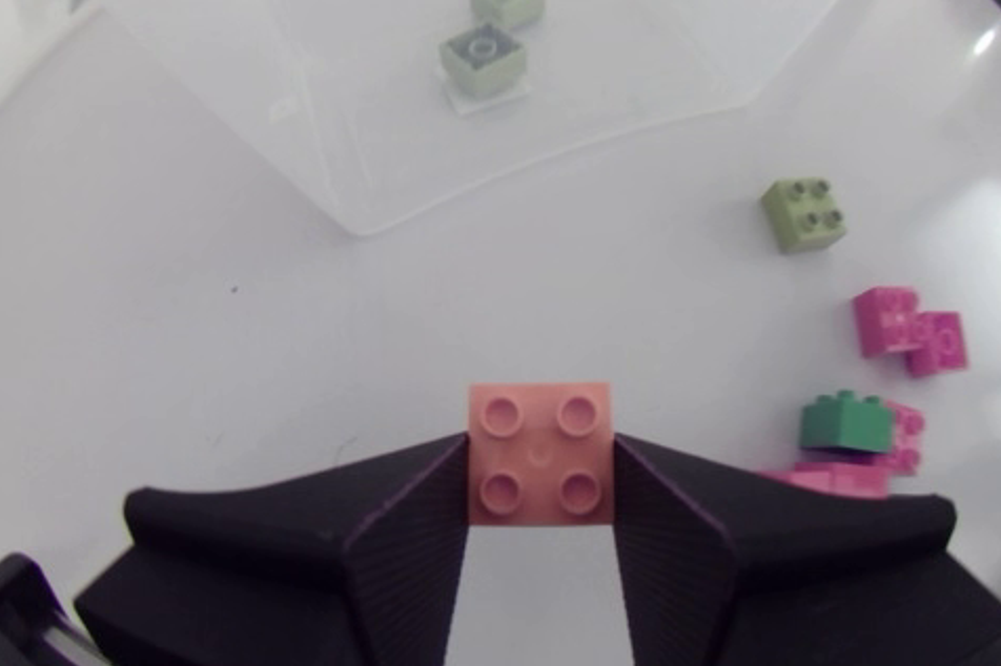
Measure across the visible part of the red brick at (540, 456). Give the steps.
Physical size: about 3.1 cm
Edges: (540, 383), (540, 526)
Apparent size = 526 - 383 = 143 px
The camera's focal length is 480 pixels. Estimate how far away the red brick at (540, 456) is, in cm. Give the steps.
Distance from the camera = focal length * physical size / apparent size = 480 * 3.1 / 143 = 10.4 cm
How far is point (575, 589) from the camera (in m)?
0.163
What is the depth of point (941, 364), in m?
0.173
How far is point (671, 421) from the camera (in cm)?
18.2
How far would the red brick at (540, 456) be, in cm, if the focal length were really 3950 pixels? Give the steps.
Distance from the camera = focal length * physical size / apparent size = 3950 * 3.1 / 143 = 85.6 cm
